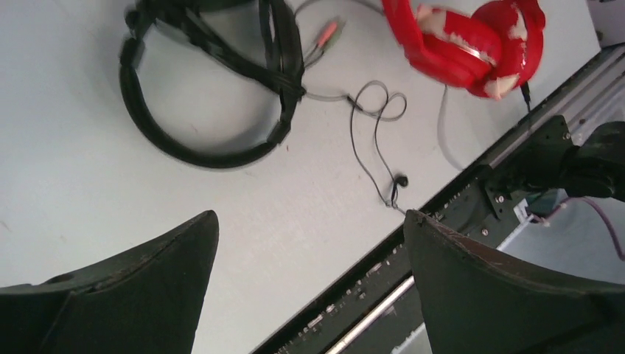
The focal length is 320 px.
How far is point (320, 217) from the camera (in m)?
0.37
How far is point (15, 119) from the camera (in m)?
0.27
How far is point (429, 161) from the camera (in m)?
0.42
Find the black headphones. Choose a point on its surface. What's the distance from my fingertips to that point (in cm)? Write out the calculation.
Where the fingertips would meet: pixel (310, 216), depth: about 14.9 cm
Black headphones: pixel (281, 70), depth: about 28.2 cm
Forward = object depth - fingertip depth = 28.2 - 14.9 = 13.3 cm
Right of the fingertips: about -2.8 cm
Down from the fingertips: about -11.4 cm
Straight-line distance = sqrt(forward^2 + right^2 + down^2) = sqrt(13.3^2 + (-2.8)^2 + (-11.4)^2) = 17.7 cm
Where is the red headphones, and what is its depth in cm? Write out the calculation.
Pixel: (476, 51)
Edge pixels: (404, 49), (542, 49)
Apparent size = 542 - 404 = 138 px
Real size: about 12.3 cm
Distance from the camera = focal length * real size / apparent size = 320 * 12.3 / 138 = 28.5 cm
